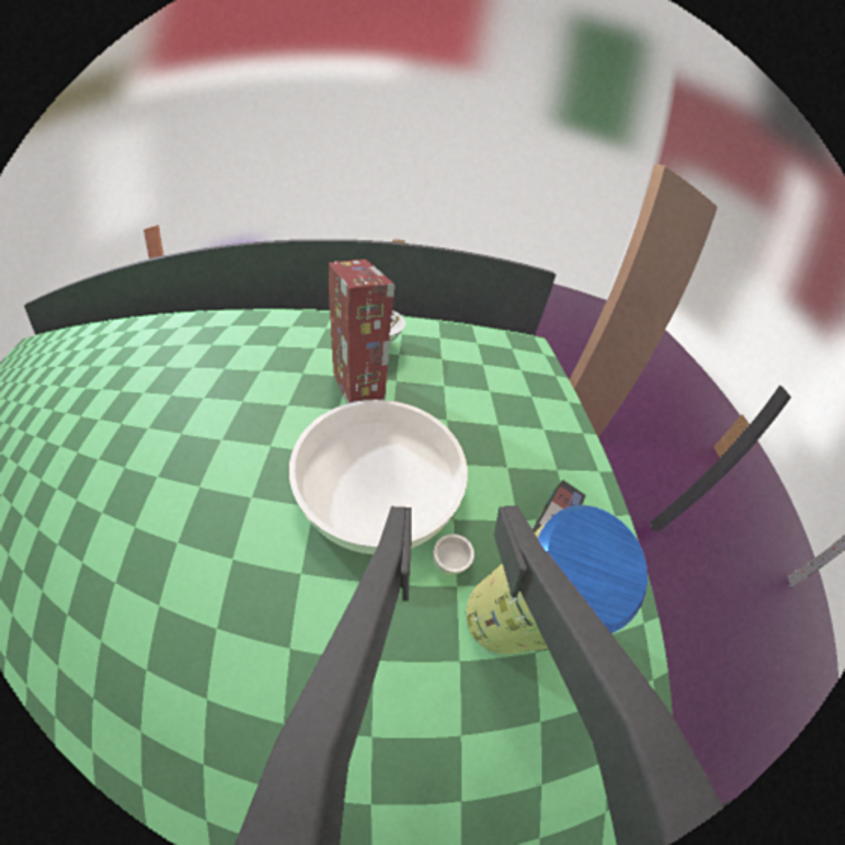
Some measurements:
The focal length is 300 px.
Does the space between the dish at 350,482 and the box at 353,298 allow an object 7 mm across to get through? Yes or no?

yes

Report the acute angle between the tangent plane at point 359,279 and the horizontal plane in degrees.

about 1°

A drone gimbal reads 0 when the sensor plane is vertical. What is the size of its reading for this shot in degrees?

about 45°

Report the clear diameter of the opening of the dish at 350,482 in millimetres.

about 140 mm

